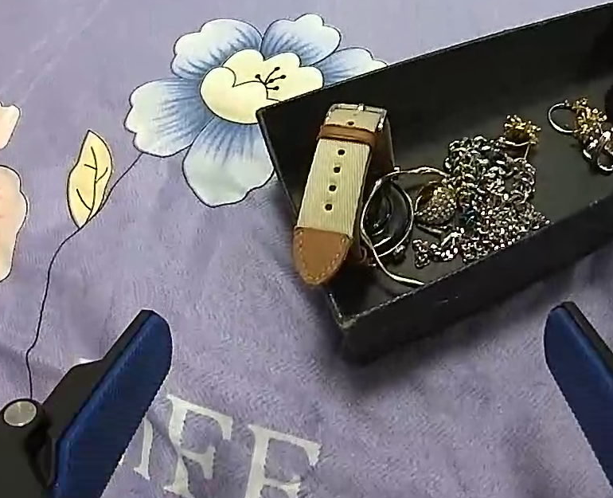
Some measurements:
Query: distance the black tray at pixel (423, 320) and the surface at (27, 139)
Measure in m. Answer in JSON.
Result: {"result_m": 0.231}
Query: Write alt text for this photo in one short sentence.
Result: An open black box of jewelry and a watch strap sits on purple floral fabric in front of a gripper.
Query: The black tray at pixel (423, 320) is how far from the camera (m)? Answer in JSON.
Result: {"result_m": 0.152}
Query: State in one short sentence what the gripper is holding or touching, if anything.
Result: The gripper is open and isn't holding anything.
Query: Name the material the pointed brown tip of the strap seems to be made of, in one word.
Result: Leather
